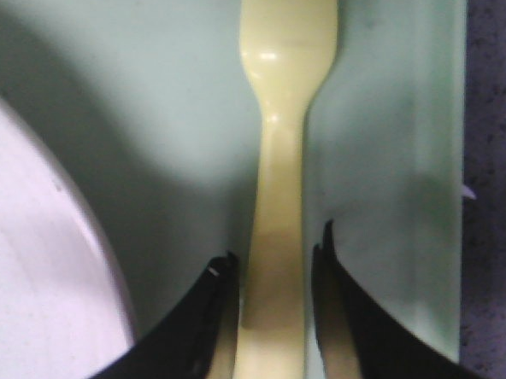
side offset from the fingertips to the fork at pixel (289,13)	Right by 3mm
hand lateral shift for the plate at pixel (63,317)	Left by 64mm
the fork at pixel (289,13) depth along approach from the jaw tips	23mm
forward gap from the jaw tips along the approach axis to the plate at pixel (63,317)	6mm
